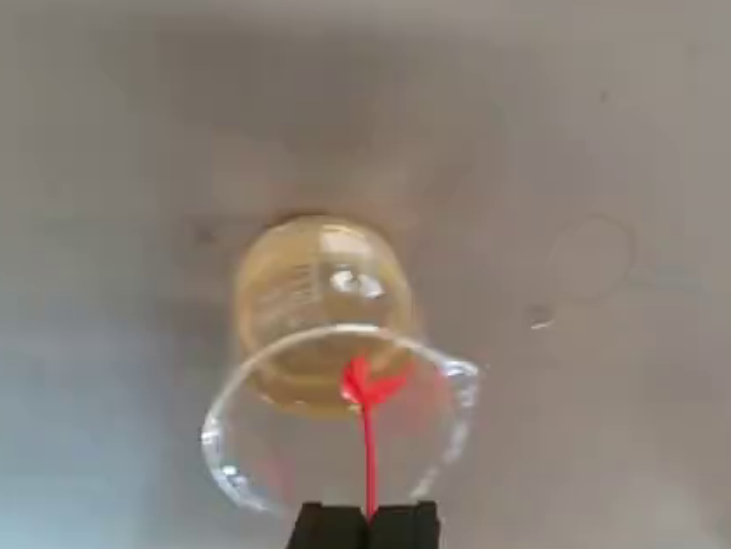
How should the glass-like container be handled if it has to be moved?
Hold it gently but securely and keep it upright so nothing spills and it doesn't break.
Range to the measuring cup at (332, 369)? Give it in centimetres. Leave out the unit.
25.9
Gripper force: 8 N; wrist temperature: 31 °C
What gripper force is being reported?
The reported gripper force is 8 N.
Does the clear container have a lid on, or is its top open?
Its top is open, with no lid on it.
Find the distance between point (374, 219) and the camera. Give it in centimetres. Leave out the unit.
27.2
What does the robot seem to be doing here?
It seems to be using a thin red tool held in its gripper to stir the liquid in a beaker.
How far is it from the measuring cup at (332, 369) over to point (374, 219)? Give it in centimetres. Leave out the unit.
6.2
